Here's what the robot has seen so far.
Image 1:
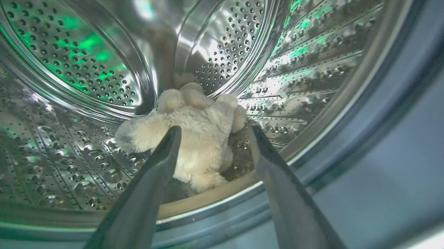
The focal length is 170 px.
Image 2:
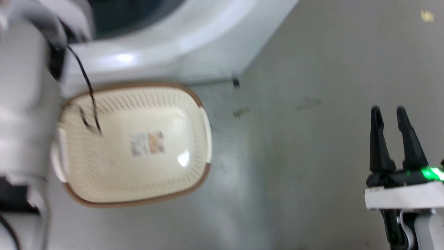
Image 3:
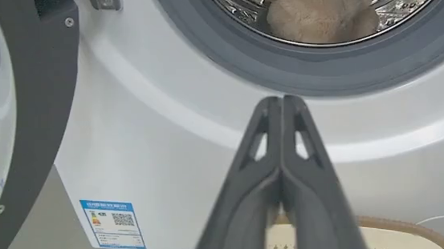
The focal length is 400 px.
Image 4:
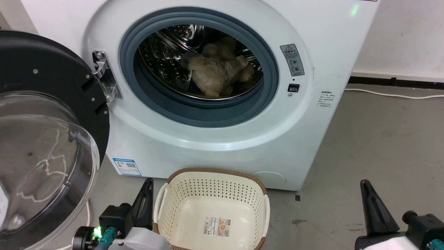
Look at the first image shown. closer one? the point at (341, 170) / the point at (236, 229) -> the point at (341, 170)
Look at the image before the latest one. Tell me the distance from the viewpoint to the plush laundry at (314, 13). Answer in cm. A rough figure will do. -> about 51cm
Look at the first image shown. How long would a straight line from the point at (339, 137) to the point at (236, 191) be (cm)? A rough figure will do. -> about 11cm
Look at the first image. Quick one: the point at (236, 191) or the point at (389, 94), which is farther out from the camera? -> the point at (236, 191)
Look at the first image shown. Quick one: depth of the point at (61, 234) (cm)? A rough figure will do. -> about 12cm
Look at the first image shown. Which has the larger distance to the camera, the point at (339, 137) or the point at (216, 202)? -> the point at (216, 202)
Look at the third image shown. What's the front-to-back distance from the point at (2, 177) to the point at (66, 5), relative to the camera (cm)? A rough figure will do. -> about 8cm
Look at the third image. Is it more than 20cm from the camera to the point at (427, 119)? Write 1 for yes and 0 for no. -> 1
